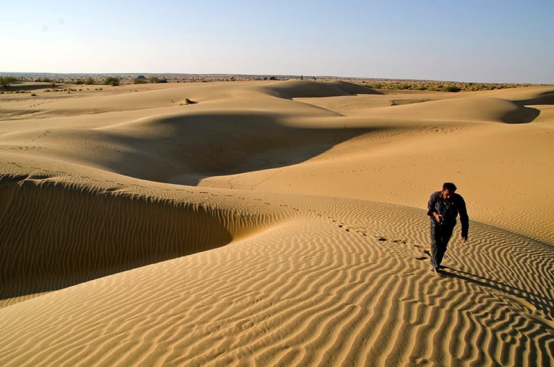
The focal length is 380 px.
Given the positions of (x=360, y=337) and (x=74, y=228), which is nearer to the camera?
(x=360, y=337)

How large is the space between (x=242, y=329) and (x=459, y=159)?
14.5 m

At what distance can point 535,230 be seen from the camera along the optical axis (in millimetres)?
9688

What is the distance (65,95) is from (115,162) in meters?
31.1

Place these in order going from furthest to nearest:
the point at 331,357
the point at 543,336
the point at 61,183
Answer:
the point at 61,183
the point at 543,336
the point at 331,357

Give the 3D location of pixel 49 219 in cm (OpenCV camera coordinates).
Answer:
(-440, 69, 732)

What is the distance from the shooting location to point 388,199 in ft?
41.2

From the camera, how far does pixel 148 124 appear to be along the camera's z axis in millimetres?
19875

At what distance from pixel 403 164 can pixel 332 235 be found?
32.3ft

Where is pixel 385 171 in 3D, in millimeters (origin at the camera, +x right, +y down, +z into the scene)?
(4298, -472, 15047)

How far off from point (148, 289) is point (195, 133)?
1657 cm

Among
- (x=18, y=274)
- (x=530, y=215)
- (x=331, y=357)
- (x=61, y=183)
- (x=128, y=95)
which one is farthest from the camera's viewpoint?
(x=128, y=95)

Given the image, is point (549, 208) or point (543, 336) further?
point (549, 208)

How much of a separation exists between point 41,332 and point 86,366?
0.97 metres

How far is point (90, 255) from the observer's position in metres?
7.11

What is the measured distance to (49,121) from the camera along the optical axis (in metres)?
22.5

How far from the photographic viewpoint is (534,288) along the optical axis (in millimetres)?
5246

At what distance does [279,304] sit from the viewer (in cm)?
380

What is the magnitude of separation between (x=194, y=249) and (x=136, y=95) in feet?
113

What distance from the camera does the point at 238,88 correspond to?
44.3m

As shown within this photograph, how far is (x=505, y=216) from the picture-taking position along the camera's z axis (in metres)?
10.6

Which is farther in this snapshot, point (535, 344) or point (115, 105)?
point (115, 105)

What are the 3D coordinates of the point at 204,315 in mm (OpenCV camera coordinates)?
(-684, 1249, 3584)
